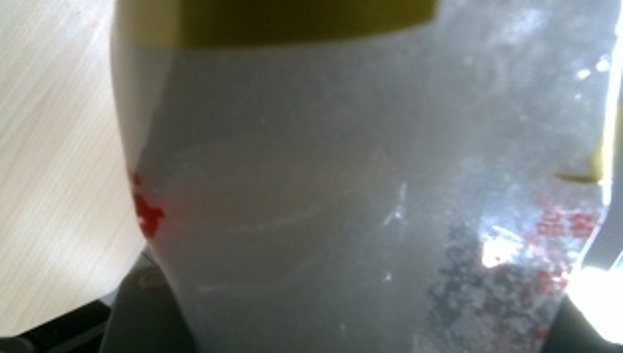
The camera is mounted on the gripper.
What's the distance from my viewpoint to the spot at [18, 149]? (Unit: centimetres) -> Looks like 26 centimeters.
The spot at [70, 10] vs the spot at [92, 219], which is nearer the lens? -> The spot at [70, 10] is closest.
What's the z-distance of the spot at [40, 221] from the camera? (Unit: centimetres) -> The depth is 34 centimeters.
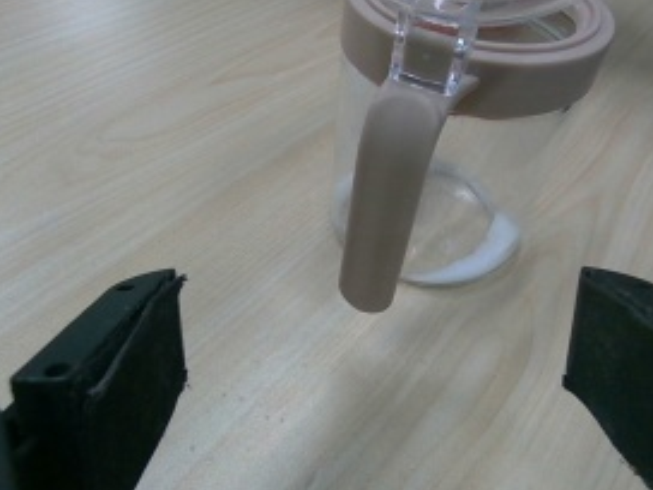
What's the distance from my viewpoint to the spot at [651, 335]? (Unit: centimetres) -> Looks like 7 centimeters.
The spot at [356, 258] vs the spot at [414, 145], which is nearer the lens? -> The spot at [414, 145] is closest.
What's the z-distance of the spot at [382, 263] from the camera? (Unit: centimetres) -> The depth is 15 centimeters.
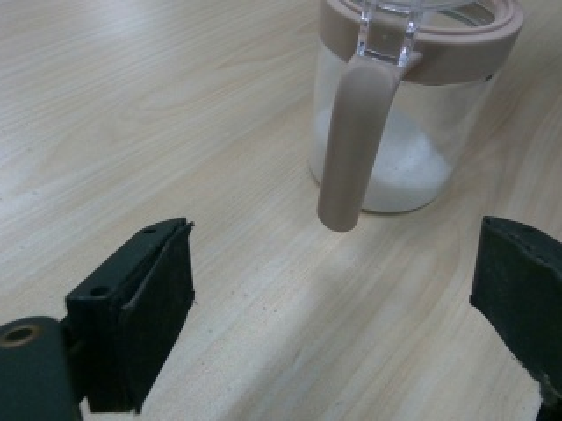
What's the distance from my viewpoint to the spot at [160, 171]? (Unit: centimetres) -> Looks like 21 centimeters.
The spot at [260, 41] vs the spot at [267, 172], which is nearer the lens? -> The spot at [267, 172] is closest.
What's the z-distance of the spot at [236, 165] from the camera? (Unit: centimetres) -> The depth is 22 centimeters.
